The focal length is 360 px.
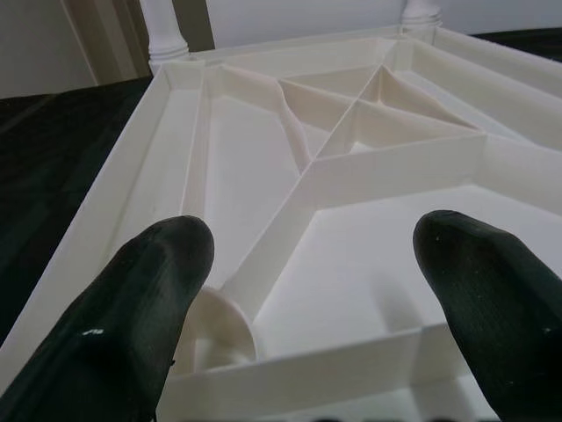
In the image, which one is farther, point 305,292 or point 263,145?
point 263,145

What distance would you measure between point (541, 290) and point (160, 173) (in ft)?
0.769

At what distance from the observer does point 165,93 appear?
1.232ft

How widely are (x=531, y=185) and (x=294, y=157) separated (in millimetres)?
140

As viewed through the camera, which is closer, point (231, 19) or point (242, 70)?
point (242, 70)

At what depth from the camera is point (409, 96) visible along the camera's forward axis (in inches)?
11.14

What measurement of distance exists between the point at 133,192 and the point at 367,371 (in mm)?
186

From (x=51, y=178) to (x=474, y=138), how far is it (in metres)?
0.287

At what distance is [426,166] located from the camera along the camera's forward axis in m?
0.204

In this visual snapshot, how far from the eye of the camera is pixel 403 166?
203mm

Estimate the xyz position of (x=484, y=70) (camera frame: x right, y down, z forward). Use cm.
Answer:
(17.2, -11.9, 30.1)

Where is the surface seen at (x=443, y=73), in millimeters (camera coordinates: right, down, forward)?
(155, -132, 343)

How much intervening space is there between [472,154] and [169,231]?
18.6 centimetres

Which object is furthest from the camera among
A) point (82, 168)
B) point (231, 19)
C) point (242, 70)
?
point (231, 19)

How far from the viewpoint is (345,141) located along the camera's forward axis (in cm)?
24.2

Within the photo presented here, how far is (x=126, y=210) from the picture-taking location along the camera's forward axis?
21.8cm

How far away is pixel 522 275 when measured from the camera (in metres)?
0.063

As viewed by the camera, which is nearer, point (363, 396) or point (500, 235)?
point (500, 235)

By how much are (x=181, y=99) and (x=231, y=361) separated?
0.313m

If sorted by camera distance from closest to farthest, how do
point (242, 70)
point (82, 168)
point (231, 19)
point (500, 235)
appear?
point (500, 235) → point (82, 168) → point (242, 70) → point (231, 19)

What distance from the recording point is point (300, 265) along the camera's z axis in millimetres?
168

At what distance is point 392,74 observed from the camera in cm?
30.0

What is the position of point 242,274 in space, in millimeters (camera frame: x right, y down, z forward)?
(-15, 25, 135)
